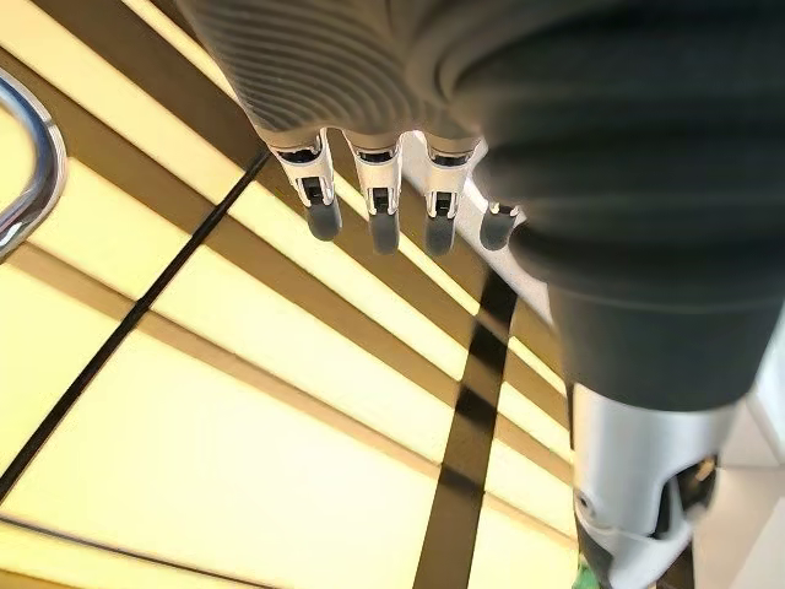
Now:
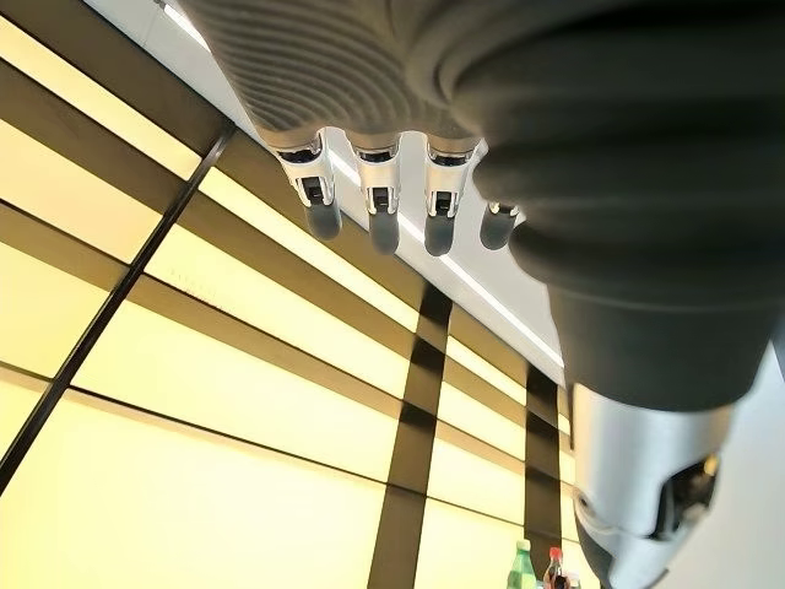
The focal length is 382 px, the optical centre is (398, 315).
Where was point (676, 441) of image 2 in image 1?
on the gripper
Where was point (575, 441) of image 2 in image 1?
on the gripper
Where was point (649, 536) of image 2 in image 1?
on the gripper
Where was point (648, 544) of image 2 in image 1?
on the gripper
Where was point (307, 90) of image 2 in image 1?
on the gripper
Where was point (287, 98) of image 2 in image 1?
on the gripper
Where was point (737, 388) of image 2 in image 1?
on the gripper
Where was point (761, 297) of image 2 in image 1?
on the gripper
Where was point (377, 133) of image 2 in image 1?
on the gripper
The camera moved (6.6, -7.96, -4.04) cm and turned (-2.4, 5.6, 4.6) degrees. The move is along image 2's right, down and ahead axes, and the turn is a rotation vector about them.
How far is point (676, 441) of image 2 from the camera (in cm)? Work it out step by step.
Same point in image 1: it moves with the camera, so can't triangulate
Depth by eye ≈ 7.1 cm
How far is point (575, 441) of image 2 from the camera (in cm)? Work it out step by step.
Same point in image 1: it moves with the camera, so can't triangulate
Depth by eye ≈ 9.0 cm
